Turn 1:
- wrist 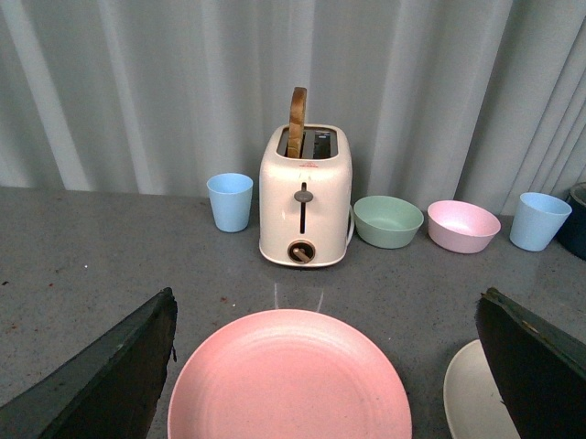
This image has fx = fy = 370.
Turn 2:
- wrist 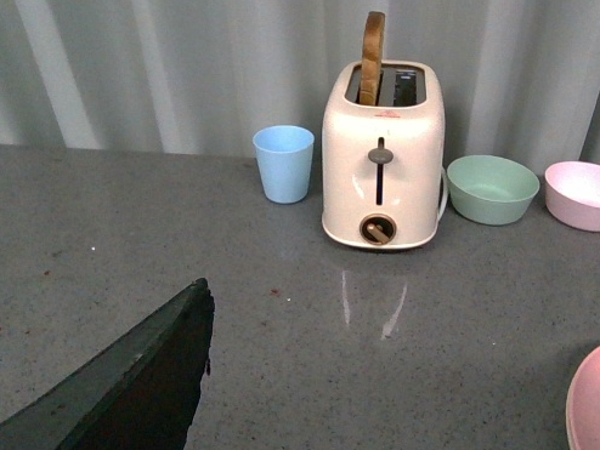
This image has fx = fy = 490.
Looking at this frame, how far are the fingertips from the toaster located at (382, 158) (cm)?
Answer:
about 35.7 cm
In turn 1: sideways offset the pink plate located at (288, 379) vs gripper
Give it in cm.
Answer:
1.3 cm left
